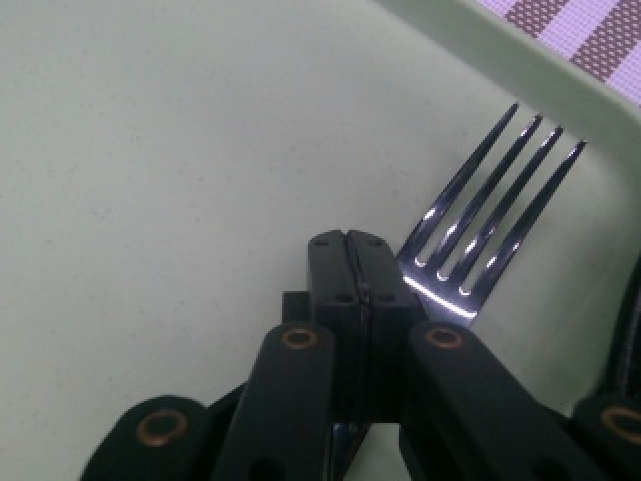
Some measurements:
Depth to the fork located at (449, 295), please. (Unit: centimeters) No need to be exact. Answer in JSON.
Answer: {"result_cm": 10}
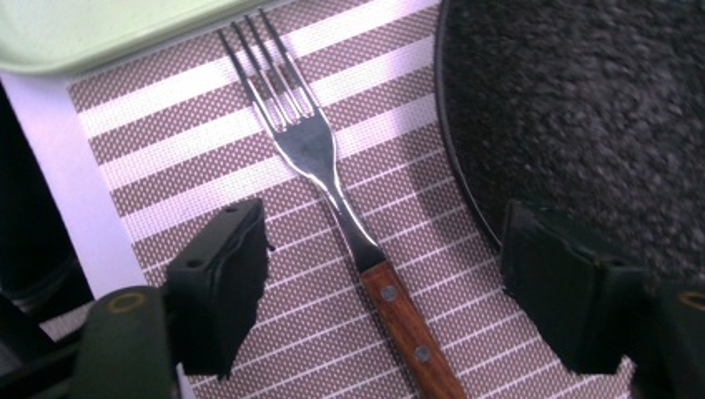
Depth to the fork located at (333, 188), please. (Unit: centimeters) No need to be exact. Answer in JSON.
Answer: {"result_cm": 15}
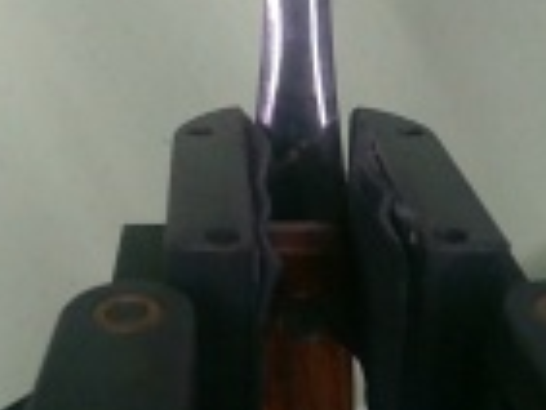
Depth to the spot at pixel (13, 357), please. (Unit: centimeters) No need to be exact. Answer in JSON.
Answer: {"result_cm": 19}
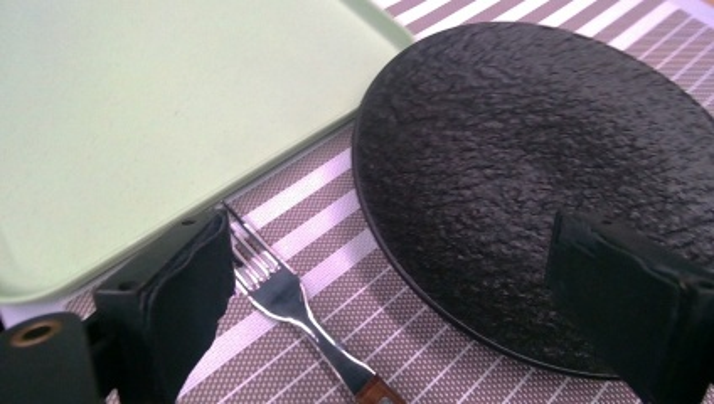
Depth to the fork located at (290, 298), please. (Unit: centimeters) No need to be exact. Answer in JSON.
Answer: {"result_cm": 17}
